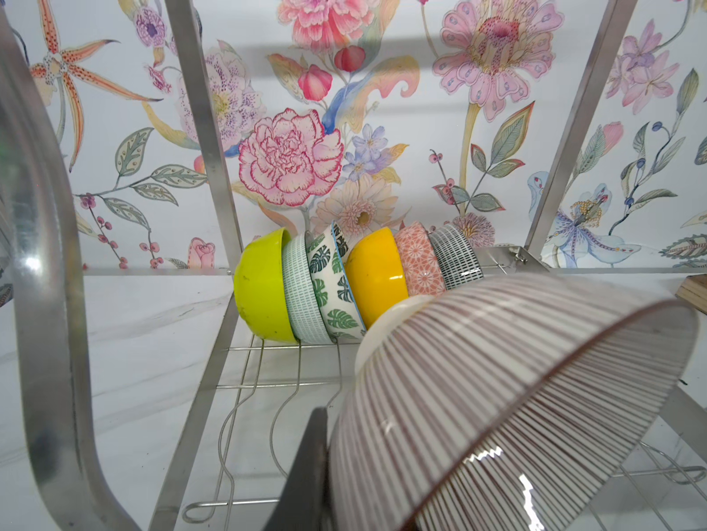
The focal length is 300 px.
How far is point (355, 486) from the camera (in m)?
0.059
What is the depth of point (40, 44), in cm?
37.3
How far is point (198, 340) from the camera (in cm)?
36.1
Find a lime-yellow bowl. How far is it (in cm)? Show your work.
Location: (257, 279)
Edges: (260, 238), (266, 339)
Size in the image = √((266 − 260)² + (339 − 238)²) = 101 px
Physical size ≈ 8.9 cm
Depth = focal length × physical size ÷ size in the image = 300 × 8.9 ÷ 101 = 26.4 cm
